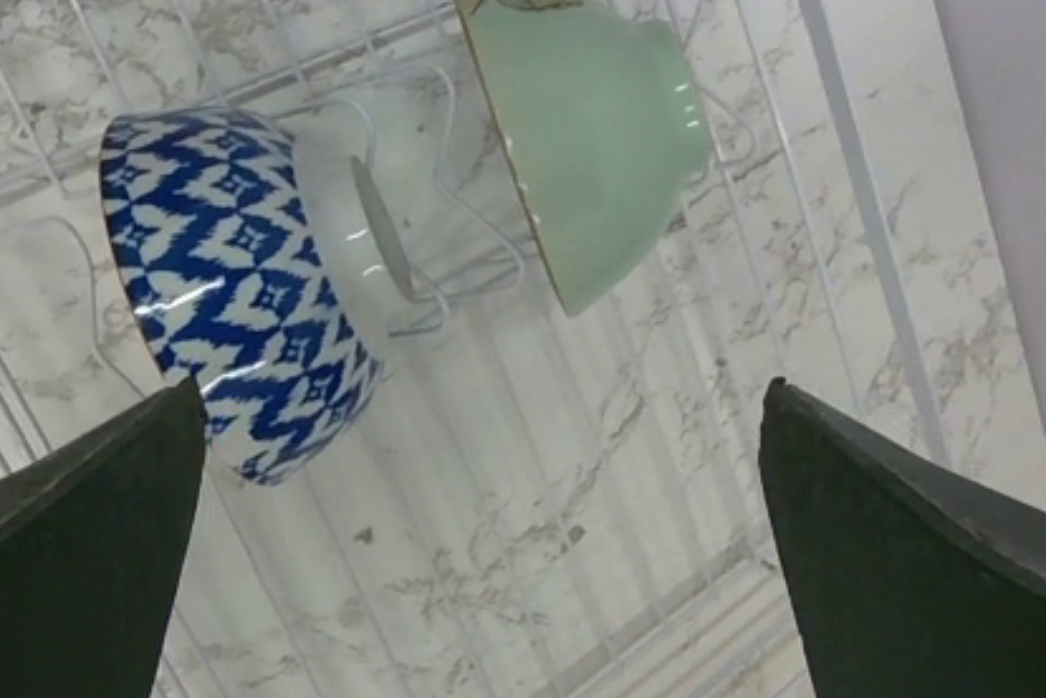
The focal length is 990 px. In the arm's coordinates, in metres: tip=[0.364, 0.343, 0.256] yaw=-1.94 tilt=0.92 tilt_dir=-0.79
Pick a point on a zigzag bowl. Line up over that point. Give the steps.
Zigzag bowl: at (246, 299)
Going straight down, the gripper lands at: (271, 338)
Offset right in the image ≈ -0.006 m
Offset up in the image ≈ 0.010 m
Image right, in the arm's axes = (cos(yaw), sin(yaw)) = (cos(-1.94), sin(-1.94)) = (-0.361, -0.933)
Image up, in the arm's axes = (-sin(yaw), cos(yaw)) = (0.933, -0.361)
Move = offset right × image right + offset up × image up = -0.006 × (-0.361, -0.933) + 0.010 × (0.933, -0.361) = (0.011, 0.002) m
New position = tip + move = (0.364, 0.343) + (0.011, 0.002) = (0.375, 0.345) m
Distance to move = √(0.011² + 0.002²) = 0.011 m
Lined up already (within 0.02 m)? 0.011 < 0.02, so yes
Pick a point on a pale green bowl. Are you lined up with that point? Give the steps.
Pale green bowl: at (597, 147)
Going straight down, the gripper lands at: (271, 338)
Offset right in the image ≈ 0.103 m
Offset up in the image ≈ 0.050 m
Image right, in the arm's axes = (cos(yaw), sin(yaw)) = (cos(-1.94), sin(-1.94)) = (-0.361, -0.933)
Image up, in the arm's axes = (-sin(yaw), cos(yaw)) = (0.933, -0.361)
Move = offset right × image right + offset up × image up = 0.103 × (-0.361, -0.933) + 0.050 × (0.933, -0.361) = (0.009, -0.114) m
New position = tip + move = (0.364, 0.343) + (0.009, -0.114) = (0.373, 0.229) m
Distance to move = √(0.009² + (-0.114)²) = 0.114 m
Lined up (within 0.02 m)? 0.114 ≥ 0.02, so no
